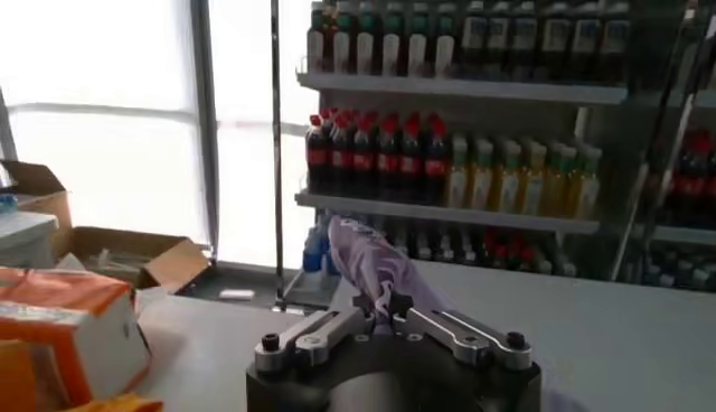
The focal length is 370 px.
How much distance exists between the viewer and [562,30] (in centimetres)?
95.8

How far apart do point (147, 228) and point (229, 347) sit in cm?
210.3

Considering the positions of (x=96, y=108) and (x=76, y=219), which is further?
(x=76, y=219)

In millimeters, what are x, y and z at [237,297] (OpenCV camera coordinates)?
(-624, 442, 1914)

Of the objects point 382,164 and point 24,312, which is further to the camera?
point 382,164

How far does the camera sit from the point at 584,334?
0.437 meters

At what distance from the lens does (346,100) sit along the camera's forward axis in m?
1.415

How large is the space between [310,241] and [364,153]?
0.358 meters

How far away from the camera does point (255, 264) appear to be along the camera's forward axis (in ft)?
6.857

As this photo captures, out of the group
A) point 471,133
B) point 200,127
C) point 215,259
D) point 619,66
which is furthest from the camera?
point 215,259

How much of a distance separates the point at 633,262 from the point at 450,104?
75.8 centimetres

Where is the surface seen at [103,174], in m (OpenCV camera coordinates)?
(-1.459, -0.216, 2.099)

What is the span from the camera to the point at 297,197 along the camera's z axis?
1174 millimetres

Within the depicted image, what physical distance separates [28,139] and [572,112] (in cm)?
278.6

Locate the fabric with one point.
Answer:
[375,270]

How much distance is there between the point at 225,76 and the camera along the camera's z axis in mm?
1793

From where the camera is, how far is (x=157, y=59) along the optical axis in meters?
1.841

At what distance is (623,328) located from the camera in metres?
0.449
